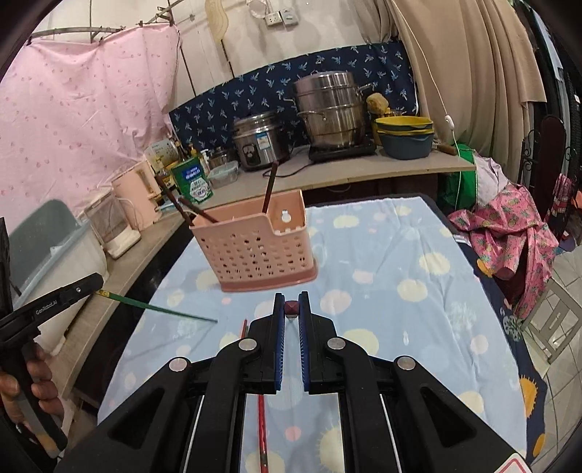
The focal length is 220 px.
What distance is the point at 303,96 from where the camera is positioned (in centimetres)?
75.3

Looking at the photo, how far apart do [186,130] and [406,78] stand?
131.2 cm

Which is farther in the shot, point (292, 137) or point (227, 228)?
point (292, 137)

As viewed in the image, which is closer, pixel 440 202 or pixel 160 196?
pixel 440 202

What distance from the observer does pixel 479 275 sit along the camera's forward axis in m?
0.282

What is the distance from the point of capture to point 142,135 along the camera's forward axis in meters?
0.944

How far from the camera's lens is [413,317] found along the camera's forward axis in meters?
0.272

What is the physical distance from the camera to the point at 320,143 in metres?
0.860

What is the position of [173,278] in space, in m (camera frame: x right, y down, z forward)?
(-0.286, 0.081, 0.487)

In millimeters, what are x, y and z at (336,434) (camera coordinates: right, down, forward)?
(48, 208, 179)

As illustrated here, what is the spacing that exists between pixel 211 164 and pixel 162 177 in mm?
283

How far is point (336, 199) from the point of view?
0.806 m

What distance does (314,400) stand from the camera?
0.221 m

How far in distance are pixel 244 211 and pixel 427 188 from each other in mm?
742

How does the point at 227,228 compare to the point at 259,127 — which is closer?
the point at 227,228

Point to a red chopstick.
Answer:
[262,429]

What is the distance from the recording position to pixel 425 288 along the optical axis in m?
0.301

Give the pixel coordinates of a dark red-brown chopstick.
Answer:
[292, 307]

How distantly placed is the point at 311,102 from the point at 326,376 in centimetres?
90.8
